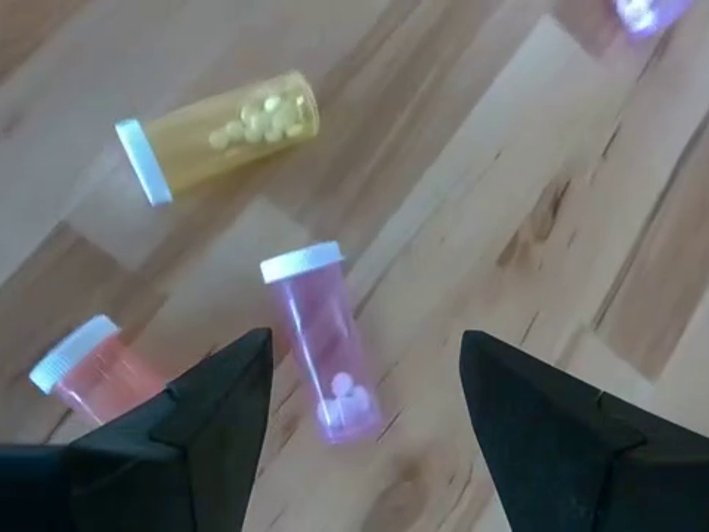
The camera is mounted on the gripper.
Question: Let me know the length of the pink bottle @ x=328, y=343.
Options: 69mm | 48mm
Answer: 69mm

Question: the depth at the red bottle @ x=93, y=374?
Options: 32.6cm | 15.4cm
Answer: 15.4cm

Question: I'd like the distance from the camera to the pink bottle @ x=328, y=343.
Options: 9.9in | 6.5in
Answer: 6.5in

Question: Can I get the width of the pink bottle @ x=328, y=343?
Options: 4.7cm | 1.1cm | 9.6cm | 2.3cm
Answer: 2.3cm

